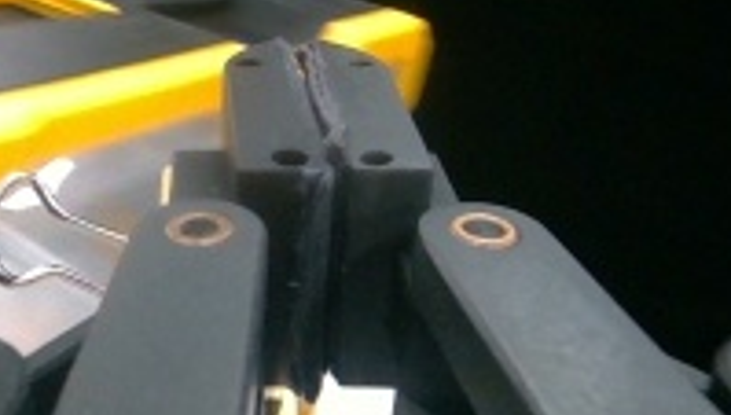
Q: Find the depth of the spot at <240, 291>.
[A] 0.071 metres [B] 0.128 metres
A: [A] 0.071 metres
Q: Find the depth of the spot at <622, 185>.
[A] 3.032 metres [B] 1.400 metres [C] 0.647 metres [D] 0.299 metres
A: [B] 1.400 metres
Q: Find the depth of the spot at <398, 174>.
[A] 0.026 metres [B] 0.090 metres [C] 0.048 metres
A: [B] 0.090 metres
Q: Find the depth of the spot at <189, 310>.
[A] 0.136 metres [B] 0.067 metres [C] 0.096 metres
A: [B] 0.067 metres
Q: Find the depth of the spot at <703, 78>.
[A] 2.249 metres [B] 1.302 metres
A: [B] 1.302 metres
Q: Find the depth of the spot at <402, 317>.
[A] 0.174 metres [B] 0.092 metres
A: [B] 0.092 metres
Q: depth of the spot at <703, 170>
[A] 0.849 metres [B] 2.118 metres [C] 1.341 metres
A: [C] 1.341 metres
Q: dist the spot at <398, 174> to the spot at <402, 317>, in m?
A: 0.016 metres
